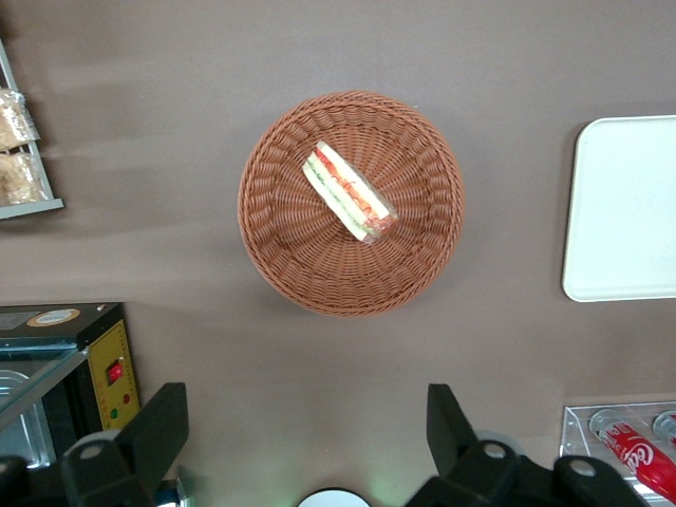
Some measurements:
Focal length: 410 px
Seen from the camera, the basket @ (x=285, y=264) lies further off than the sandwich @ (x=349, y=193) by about 9.9 centimeters.
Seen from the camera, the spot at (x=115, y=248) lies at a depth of 59.7 centimeters.
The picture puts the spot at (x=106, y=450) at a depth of 10.6 centimeters.
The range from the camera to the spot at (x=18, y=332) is 51.8 centimeters.
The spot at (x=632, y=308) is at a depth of 63.3 centimeters.
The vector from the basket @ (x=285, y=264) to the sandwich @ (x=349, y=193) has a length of 15.6 centimeters.
